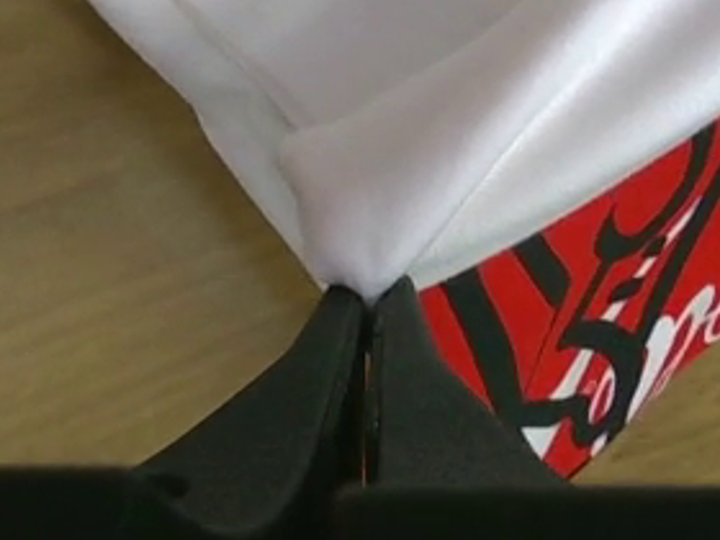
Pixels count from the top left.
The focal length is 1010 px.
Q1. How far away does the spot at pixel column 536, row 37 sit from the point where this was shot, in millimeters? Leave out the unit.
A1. 146

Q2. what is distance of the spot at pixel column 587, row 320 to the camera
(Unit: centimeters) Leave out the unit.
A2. 26.3

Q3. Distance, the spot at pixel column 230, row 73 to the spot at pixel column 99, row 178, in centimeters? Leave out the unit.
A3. 3.8

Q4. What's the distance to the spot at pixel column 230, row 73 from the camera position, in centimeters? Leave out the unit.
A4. 21.3

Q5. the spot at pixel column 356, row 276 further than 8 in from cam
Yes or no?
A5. no

